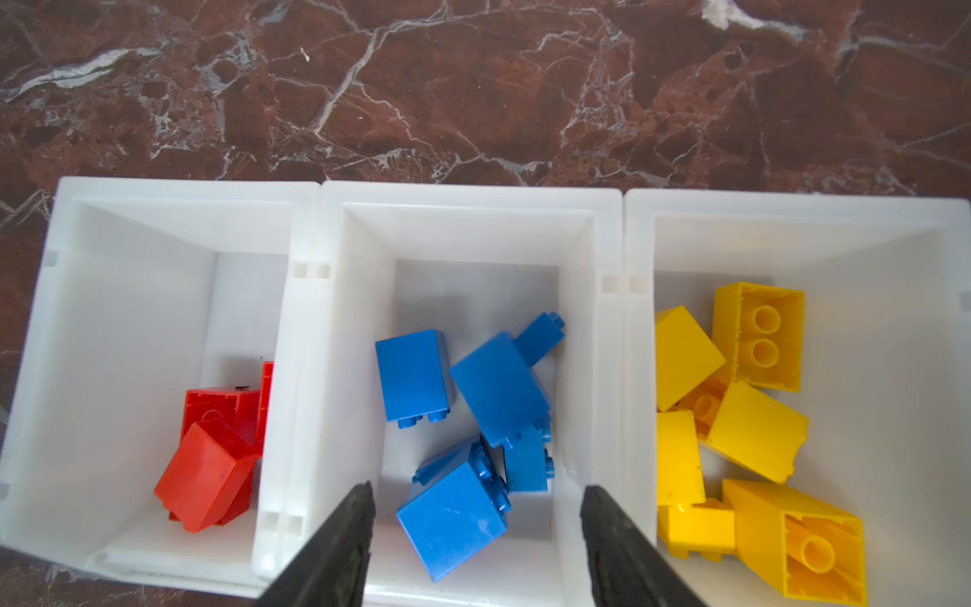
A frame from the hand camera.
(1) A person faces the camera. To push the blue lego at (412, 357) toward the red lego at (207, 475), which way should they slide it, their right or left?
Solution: Right.
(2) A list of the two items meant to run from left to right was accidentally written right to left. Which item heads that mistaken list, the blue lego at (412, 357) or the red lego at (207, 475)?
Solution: The blue lego.
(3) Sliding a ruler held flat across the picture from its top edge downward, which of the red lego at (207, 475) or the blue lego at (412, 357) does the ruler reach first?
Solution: The blue lego.
